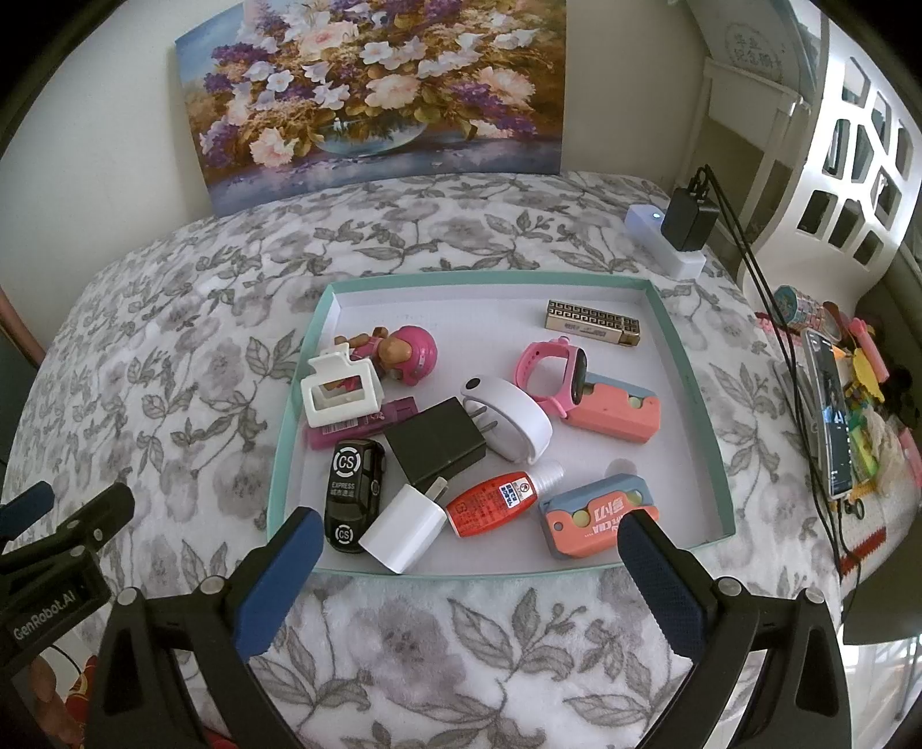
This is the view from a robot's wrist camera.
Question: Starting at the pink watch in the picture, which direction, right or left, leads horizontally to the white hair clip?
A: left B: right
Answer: A

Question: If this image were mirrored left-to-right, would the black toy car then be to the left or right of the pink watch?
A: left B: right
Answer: B

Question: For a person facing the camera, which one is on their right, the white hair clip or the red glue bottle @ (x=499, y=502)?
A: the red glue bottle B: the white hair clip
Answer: B

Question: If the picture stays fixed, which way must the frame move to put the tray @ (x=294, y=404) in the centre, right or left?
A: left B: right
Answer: A

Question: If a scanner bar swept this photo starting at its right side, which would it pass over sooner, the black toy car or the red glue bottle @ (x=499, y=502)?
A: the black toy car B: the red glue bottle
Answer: B

